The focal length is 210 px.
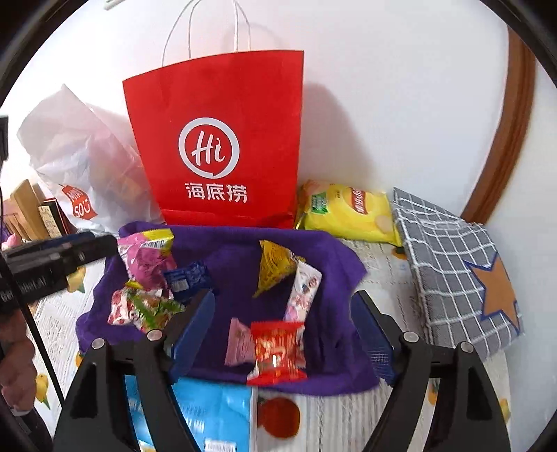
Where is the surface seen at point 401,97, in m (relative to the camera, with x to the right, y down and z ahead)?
(0.204, -0.239, 0.268)

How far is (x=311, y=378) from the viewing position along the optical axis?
0.170 metres

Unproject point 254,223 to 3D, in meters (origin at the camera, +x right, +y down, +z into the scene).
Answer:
(-0.042, -0.020, 0.311)

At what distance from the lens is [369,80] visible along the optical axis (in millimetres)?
258

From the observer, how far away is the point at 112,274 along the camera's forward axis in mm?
241

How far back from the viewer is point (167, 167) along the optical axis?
25.7 cm

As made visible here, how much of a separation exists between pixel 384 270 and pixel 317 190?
0.564 feet

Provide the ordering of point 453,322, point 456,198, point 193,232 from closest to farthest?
point 453,322 < point 193,232 < point 456,198

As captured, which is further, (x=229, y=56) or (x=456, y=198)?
(x=456, y=198)

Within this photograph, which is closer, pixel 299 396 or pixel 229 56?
pixel 229 56

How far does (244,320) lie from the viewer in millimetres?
243

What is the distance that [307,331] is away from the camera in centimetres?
22.8

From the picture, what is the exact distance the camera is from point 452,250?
31.2cm

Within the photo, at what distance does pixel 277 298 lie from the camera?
0.868 ft

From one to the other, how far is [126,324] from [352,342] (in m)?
0.274

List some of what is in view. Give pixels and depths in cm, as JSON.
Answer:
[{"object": "small pink packet", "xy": [240, 340], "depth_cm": 20.5}, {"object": "yellow chips bag", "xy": [347, 211], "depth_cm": 33.2}, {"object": "purple cloth", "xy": [226, 250], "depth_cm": 31.5}, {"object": "yellow packet", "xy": [274, 267], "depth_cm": 24.4}, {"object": "grey checked bag", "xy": [452, 271], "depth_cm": 27.8}, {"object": "red paper bag", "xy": [219, 138], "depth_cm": 22.4}]

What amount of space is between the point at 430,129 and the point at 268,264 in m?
0.384

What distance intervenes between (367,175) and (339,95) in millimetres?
165
